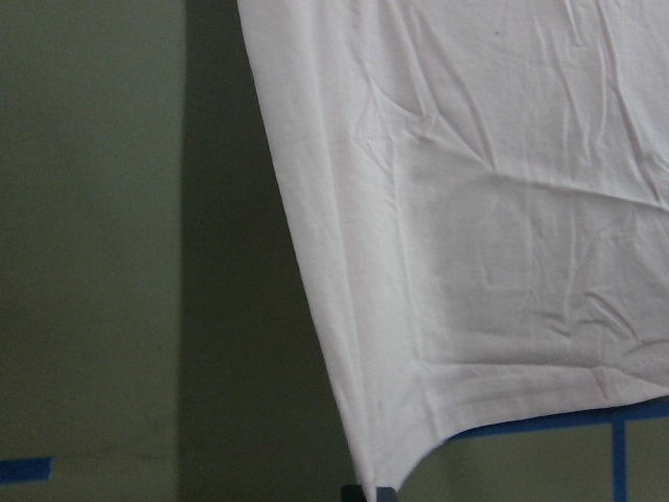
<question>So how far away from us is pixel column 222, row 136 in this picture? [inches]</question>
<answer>Approximately 10.3 in</answer>
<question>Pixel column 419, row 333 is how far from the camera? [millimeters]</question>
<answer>Approximately 269 mm</answer>
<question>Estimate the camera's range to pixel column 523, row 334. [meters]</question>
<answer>Approximately 0.292 m</answer>
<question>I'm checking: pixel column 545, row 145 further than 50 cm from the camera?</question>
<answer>No</answer>
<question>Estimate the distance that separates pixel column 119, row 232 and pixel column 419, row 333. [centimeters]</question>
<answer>Approximately 16.7 cm</answer>
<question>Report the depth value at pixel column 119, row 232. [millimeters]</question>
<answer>Approximately 246 mm</answer>
